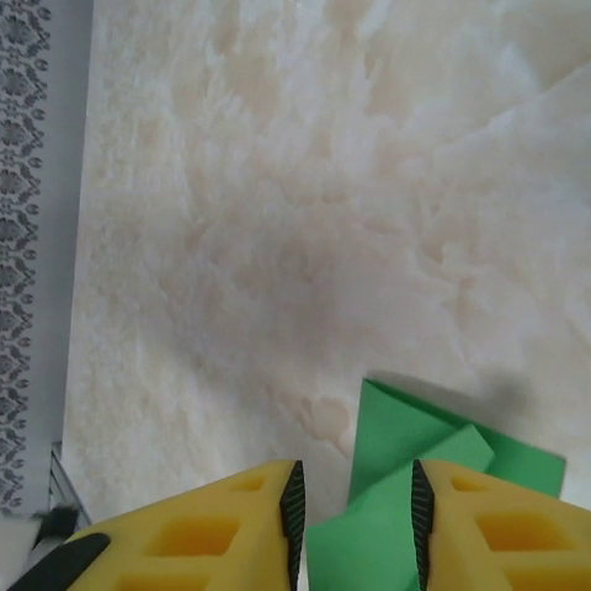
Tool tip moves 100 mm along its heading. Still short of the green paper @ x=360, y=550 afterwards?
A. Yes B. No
B. No

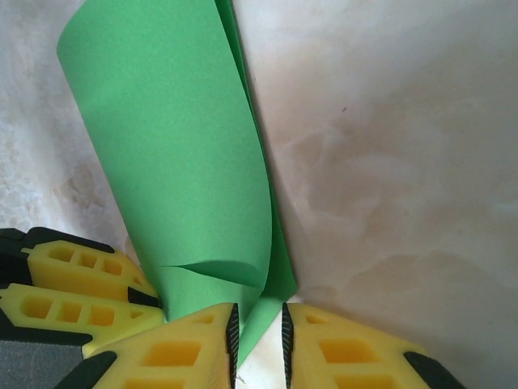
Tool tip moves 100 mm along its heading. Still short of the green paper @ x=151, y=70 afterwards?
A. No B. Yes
A. No

